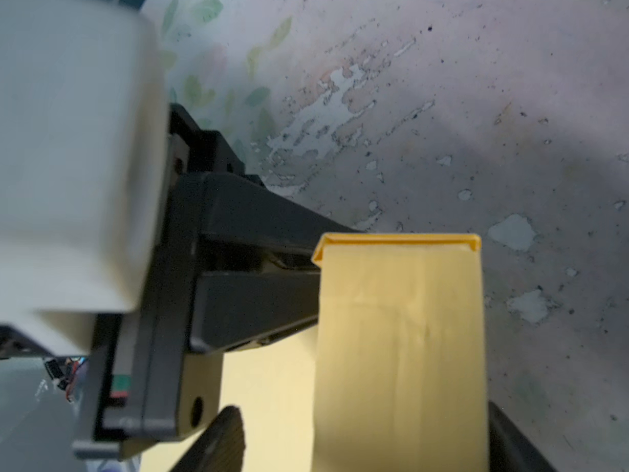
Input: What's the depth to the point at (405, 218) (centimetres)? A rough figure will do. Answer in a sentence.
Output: That's 21 centimeters.
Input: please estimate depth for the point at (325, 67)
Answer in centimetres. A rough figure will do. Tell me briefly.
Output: Around 26 centimeters.
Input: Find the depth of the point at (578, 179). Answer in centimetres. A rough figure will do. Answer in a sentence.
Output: The point at (578, 179) sits about 16 centimeters away.
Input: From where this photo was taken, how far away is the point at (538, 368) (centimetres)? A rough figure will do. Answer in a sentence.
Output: The depth is 16 centimeters.
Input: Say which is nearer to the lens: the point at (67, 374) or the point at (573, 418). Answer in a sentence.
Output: The point at (573, 418) is closest.
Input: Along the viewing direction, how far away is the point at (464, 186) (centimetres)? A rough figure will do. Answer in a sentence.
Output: Its depth is about 19 centimeters.
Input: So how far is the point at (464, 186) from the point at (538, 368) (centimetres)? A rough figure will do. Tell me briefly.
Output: About 9 centimeters apart.
